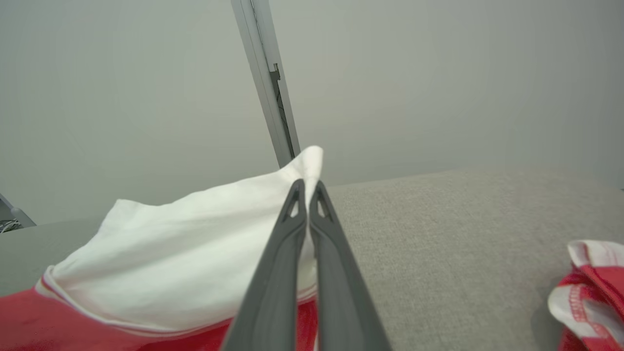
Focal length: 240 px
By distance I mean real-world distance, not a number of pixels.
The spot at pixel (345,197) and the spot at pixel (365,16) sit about 373 millimetres from each other.
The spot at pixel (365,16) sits 460 millimetres from the camera.
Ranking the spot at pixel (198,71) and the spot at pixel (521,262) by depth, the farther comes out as the spot at pixel (198,71).
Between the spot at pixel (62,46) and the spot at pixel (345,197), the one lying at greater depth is the spot at pixel (62,46).
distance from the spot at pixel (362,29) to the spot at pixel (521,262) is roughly 462 millimetres
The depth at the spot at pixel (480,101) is 523 millimetres.
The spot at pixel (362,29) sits 471 millimetres from the camera.
